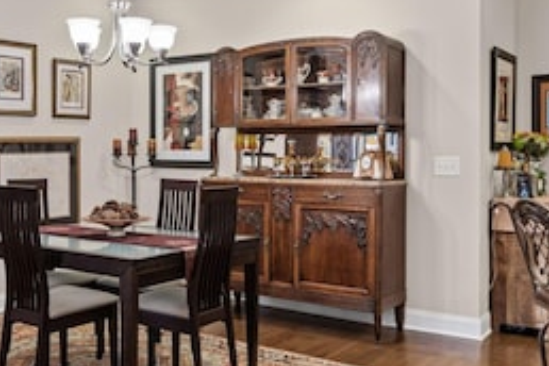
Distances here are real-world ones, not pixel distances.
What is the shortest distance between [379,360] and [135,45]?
230 centimetres

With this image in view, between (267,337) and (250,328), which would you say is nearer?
(250,328)

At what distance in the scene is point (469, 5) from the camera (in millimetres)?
4664

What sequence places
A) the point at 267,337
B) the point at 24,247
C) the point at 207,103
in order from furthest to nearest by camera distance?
the point at 207,103 → the point at 267,337 → the point at 24,247

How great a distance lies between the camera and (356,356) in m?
4.30

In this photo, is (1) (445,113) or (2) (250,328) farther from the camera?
(1) (445,113)

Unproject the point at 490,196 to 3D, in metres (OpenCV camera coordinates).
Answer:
(1.46, 0.09, 4.92)

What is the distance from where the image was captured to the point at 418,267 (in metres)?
4.94

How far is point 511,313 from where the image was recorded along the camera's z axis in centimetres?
491

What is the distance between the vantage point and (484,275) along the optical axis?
4788 millimetres

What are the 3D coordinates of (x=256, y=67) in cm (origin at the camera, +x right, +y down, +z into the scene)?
(-15, -89, 532)

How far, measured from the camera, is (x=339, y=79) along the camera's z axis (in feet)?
16.2

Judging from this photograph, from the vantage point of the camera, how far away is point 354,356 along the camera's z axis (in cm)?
430

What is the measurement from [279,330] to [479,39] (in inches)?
92.5

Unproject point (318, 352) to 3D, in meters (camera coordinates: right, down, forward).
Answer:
(0.25, 1.03, 4.36)

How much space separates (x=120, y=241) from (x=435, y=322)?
7.71 feet

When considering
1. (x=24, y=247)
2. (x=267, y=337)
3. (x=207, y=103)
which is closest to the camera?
(x=24, y=247)

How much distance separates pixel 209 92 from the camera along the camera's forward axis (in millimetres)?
5836

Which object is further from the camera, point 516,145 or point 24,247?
point 516,145

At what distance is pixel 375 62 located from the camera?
4.68 metres

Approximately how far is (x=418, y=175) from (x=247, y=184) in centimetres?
118

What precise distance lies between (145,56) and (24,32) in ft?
3.88

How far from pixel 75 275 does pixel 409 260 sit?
7.41 ft
